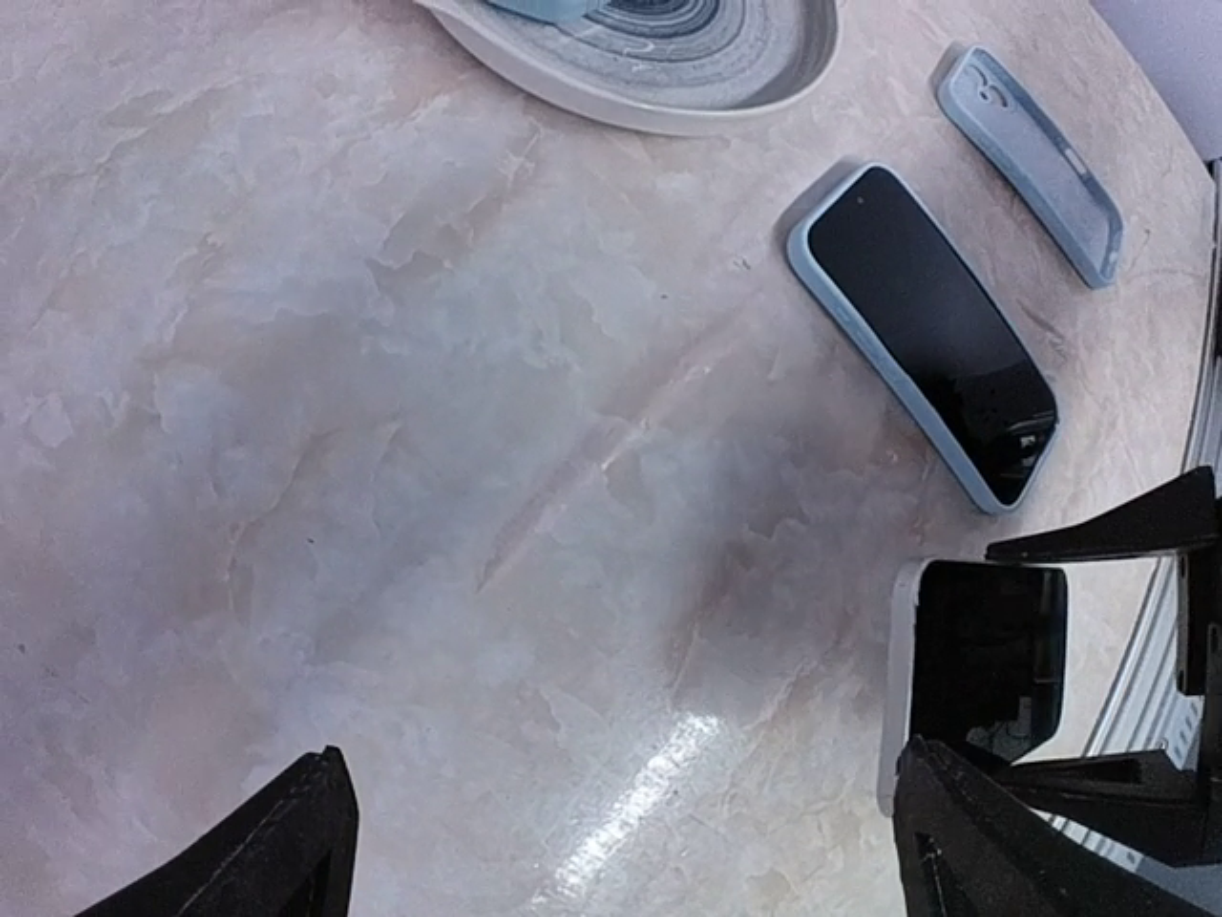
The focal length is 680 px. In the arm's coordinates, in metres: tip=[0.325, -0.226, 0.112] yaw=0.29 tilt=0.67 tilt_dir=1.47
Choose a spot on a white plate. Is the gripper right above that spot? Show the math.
White plate: at (690, 67)
Where the gripper would land: (518, 683)
Error right in the picture ≈ 0.061 m
Error up in the picture ≈ 0.221 m
Picture right, in the arm's axes = (cos(yaw), sin(yaw)) = (cos(0.29), sin(0.29)) = (0.958, 0.286)
Picture up, in the arm's axes = (-sin(yaw), cos(yaw)) = (-0.286, 0.958)
Move = error right × picture right + error up × picture up = 0.061 × (0.958, 0.286) + 0.221 × (-0.286, 0.958) = (-0.005, 0.229) m
Goal = tip + move = (0.325, -0.226) + (-0.005, 0.229) = (0.320, 0.003) m
Length of the move = √((-0.005)² + 0.229²) = 0.229 m
Lined up (within 0.02 m)? 0.229 ≥ 0.02, so no
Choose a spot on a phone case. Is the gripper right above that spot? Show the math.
Phone case: at (986, 104)
Where the gripper would land: (518, 683)
Error right in the picture ≈ 0.255 m
Error up in the picture ≈ 0.277 m
Picture right, in the arm's axes = (cos(yaw), sin(yaw)) = (cos(0.29), sin(0.29)) = (0.958, 0.286)
Picture up, in the arm's axes = (-sin(yaw), cos(yaw)) = (-0.286, 0.958)
Move = error right × picture right + error up × picture up = 0.255 × (0.958, 0.286) + 0.277 × (-0.286, 0.958) = (0.165, 0.338) m
Goal = tip + move = (0.325, -0.226) + (0.165, 0.338) = (0.490, 0.112) m
Length of the move = √(0.165² + 0.338²) = 0.376 m
Lined up (within 0.02 m)? 0.376 ≥ 0.02, so no
